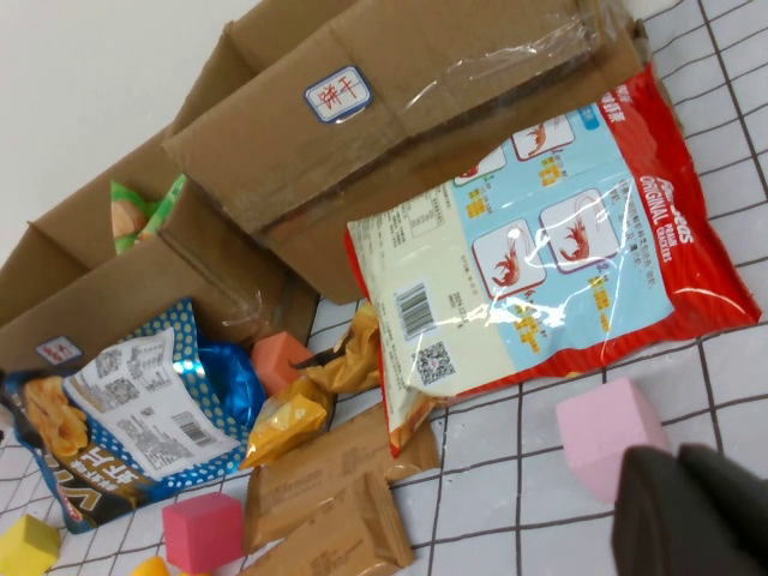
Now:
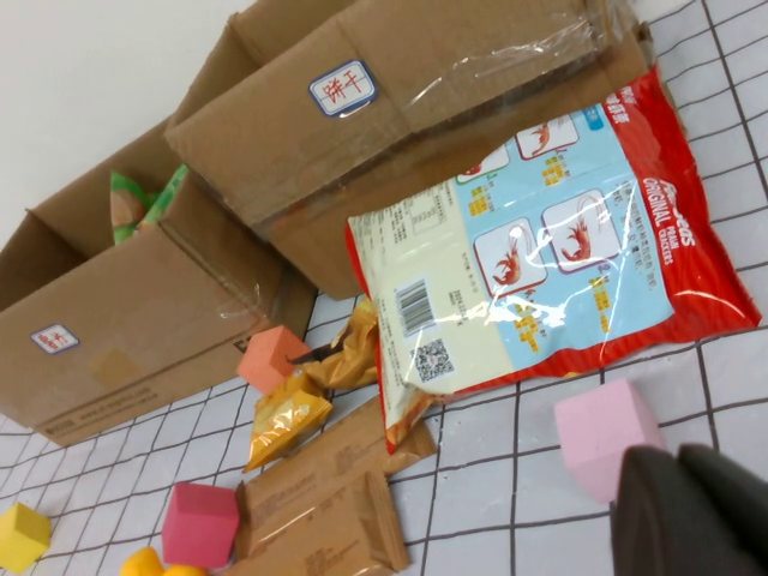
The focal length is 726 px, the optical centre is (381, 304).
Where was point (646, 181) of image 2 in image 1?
[642, 179]
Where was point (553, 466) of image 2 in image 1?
[557, 467]
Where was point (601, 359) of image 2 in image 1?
[602, 358]
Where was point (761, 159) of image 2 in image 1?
[759, 153]
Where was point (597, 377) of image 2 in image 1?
[598, 376]
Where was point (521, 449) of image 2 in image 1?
[525, 450]
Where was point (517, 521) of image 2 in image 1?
[523, 522]
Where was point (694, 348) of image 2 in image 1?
[695, 345]
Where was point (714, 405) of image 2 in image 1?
[716, 402]
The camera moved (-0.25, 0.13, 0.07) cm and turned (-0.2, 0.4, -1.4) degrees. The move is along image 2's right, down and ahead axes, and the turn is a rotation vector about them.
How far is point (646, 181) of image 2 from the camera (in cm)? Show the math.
Match in image 1: (642, 179)
Lens distortion: small
With the camera's turn undone = (642, 179) rotated by (0.2, -0.4, 1.4) degrees = (639, 183)
Shift in x = 639 - 646 = -7 px, too small to triangulate
Depth: about 35.5 cm
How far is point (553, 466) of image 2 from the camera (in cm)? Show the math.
Match in image 1: (557, 467)
Lens distortion: small
With the camera's turn undone = (557, 467) rotated by (0.2, -0.4, 1.4) degrees = (548, 468)
Shift in x = 548 - 553 = -5 px, too small to triangulate
Depth: about 36.1 cm
